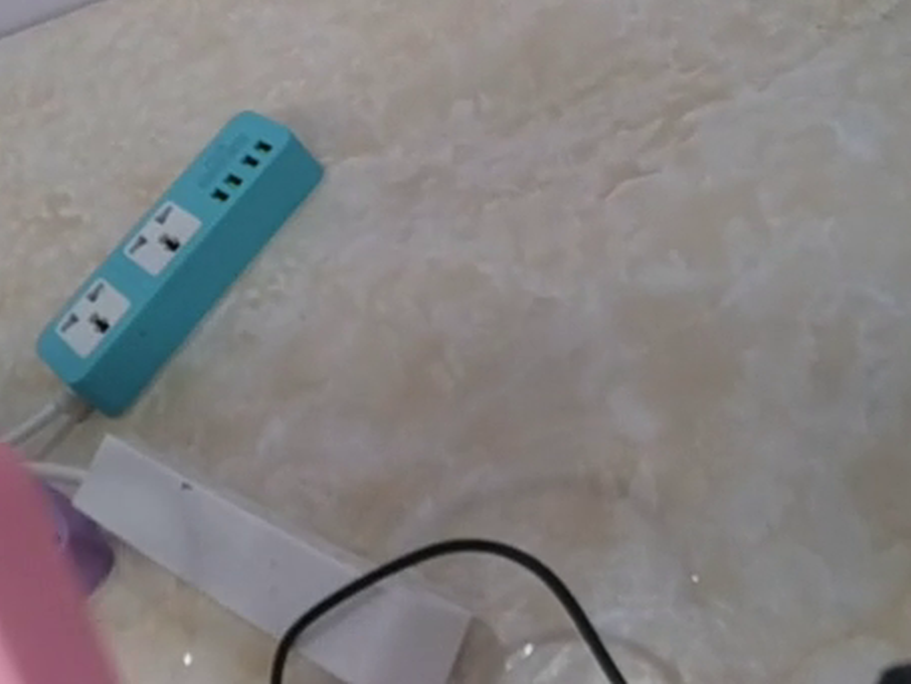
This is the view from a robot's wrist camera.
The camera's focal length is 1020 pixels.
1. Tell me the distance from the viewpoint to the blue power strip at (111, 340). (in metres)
In camera coordinates, the blue power strip at (111, 340) has a depth of 0.450 metres.
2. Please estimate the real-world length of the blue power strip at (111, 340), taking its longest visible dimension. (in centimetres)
Along its longest axis, the blue power strip at (111, 340) measures 15.4 centimetres.
